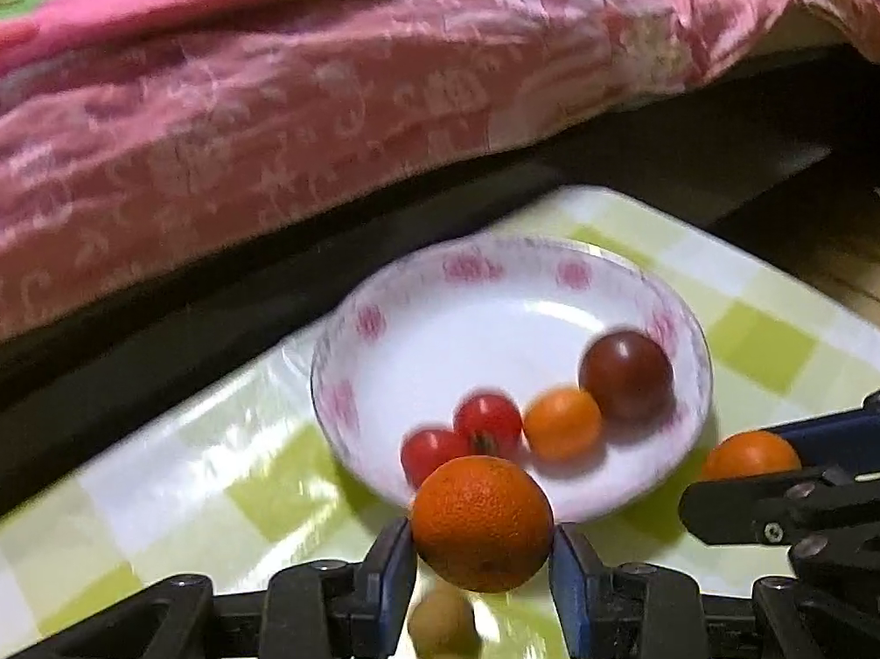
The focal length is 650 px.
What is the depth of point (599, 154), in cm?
46.0
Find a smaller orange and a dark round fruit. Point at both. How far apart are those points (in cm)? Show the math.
Smaller orange: at (562, 422), depth ≈ 26.8 cm
Dark round fruit: at (625, 371), depth ≈ 27.3 cm
Offset in the image plane ≈ 3.5 cm
Depth offset = 27.3 - 26.8 = 0.5 cm
Total distance = √(offset in the image plane² + depth offset²) = √(3.5² + 0.5²) = 3.5 cm
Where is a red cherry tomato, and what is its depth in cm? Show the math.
Position in the image: (489, 422)
Edges: (454, 418), (522, 428)
Apparent size = √((522 - 454)² + (428 - 418)²) = 69 px
True size ≈ 2.9 cm
Distance from the camera = focal length · true size / apparent size = 650 · 2.9 / 69 = 27.3 cm
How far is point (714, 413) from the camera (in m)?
0.305
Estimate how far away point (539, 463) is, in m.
0.281
